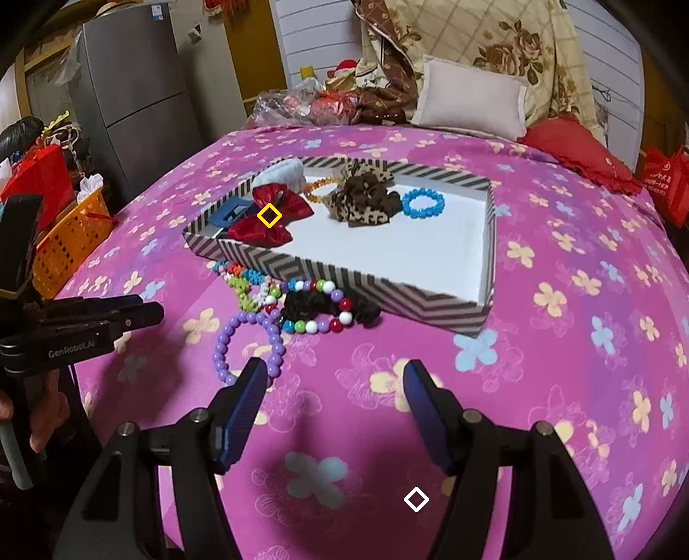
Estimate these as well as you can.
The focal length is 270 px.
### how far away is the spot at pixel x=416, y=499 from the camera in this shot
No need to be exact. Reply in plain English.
Looks like 11cm.

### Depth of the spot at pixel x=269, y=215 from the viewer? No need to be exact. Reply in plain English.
Depth: 28cm.

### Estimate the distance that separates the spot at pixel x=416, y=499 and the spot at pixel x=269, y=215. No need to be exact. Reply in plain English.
Around 29cm.

